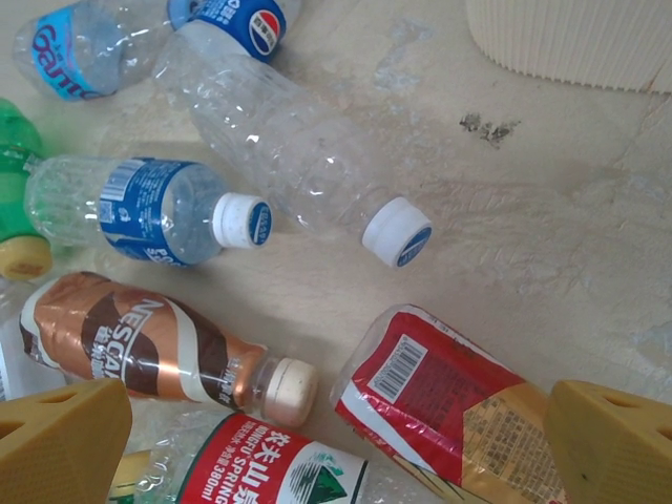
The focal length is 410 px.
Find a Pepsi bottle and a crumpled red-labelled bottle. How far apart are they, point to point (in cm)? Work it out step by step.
Pepsi bottle: pixel (247, 21), depth ≈ 26.3 cm
Crumpled red-labelled bottle: pixel (441, 404), depth ≈ 15.0 cm
Gap in the image plane ≈ 22.4 cm
Depth gap = 26.3 − 15.0 = 11.3 cm
Total distance = √(gap in the image plane² + depth gap²) = √(22.4² + 11.3²) = 25.1 cm
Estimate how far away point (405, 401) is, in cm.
15.2
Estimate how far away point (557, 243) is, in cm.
21.1
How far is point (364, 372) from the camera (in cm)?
15.9
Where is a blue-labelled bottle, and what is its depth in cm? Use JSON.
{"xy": [147, 210], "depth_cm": 22.1}
